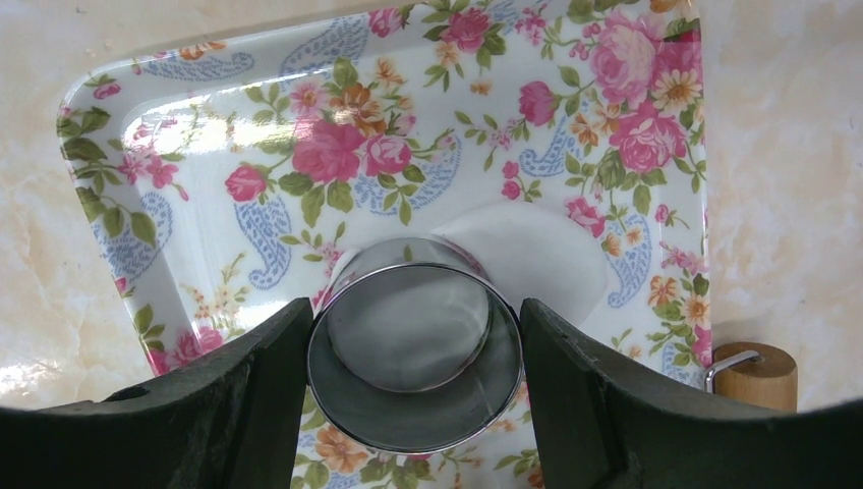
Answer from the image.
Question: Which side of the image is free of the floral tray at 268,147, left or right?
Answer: right

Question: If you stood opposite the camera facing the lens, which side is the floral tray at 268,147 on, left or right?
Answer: right

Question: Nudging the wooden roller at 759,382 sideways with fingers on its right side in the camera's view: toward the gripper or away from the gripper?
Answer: toward the gripper

